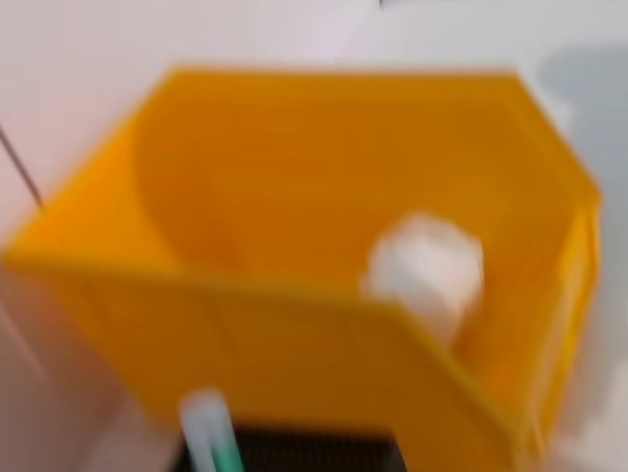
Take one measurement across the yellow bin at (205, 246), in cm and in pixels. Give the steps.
Actual size ≈ 23.6 cm
Edges: (34, 271), (594, 277)
Apparent size = √((594 - 34)² + (277 - 271)²) = 560 px
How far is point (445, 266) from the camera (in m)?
0.380
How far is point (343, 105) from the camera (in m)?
0.391
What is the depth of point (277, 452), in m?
0.250
